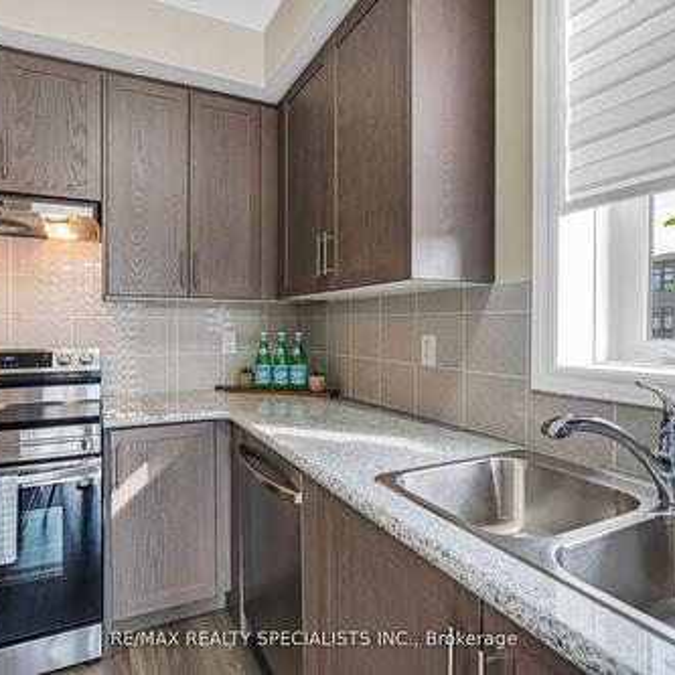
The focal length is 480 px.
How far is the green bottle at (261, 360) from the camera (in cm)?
239.6
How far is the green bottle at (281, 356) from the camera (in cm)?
237.9
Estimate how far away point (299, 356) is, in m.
2.385
